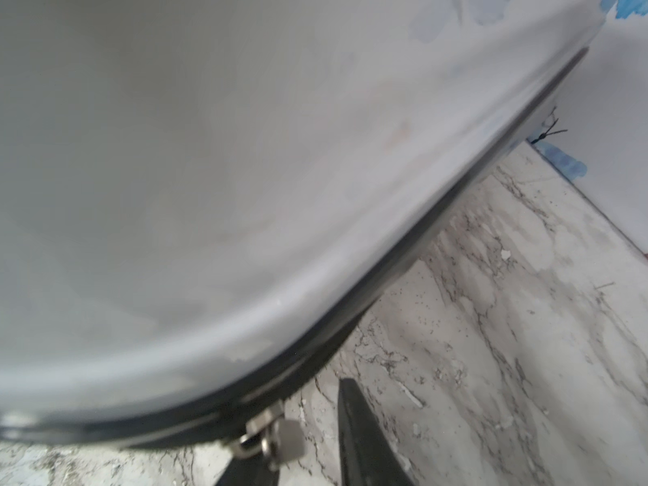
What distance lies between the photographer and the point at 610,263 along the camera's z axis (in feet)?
0.92

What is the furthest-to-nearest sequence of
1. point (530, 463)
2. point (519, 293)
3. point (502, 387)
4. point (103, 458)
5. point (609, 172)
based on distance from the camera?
point (609, 172) → point (519, 293) → point (502, 387) → point (530, 463) → point (103, 458)

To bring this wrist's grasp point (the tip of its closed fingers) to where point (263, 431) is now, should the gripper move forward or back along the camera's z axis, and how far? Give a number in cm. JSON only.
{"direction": "back", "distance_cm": 2.4}

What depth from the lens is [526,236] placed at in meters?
0.28

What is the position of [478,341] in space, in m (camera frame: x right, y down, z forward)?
(0.115, 0.069, 0.214)

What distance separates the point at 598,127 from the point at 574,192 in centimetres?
7.8

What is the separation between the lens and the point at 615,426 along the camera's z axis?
0.647 feet

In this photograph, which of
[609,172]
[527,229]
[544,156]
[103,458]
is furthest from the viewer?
[544,156]

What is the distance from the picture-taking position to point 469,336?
21.5 centimetres

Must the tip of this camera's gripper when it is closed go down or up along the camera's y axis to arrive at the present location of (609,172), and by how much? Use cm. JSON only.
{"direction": "up", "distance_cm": 12.4}

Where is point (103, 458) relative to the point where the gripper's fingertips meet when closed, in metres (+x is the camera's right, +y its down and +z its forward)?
(-0.114, 0.060, 0.045)

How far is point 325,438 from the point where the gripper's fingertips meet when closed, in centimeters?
9.0

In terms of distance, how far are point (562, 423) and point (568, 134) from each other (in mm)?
327

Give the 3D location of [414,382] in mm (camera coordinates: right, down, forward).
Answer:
(60, 88, 190)

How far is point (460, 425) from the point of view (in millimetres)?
181

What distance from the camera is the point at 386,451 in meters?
0.07

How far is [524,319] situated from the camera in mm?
231

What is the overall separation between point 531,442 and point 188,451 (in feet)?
0.69

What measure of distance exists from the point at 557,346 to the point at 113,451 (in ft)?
1.00

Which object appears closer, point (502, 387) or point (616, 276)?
point (502, 387)

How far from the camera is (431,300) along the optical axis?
0.743 feet

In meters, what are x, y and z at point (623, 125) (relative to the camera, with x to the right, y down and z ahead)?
(0.321, -0.119, 0.319)

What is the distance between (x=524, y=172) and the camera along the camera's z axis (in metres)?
0.34

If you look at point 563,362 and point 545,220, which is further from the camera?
point 545,220

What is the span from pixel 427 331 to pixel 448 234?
0.10 m

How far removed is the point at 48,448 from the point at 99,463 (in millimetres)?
30

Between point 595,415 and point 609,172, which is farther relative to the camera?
point 609,172
